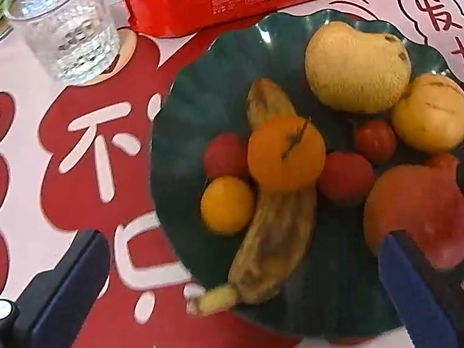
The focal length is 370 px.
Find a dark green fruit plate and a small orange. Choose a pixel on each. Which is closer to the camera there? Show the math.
Dark green fruit plate: pixel (333, 296), depth ≈ 19.3 cm
Small orange: pixel (287, 149), depth ≈ 17.0 cm
Comparison: 17.0 < 19.3
Closer to the camera: small orange
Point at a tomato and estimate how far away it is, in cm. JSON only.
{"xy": [374, 138], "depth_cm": 22.5}
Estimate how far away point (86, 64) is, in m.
0.289
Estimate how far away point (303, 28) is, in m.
0.283
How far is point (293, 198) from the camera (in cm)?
19.4
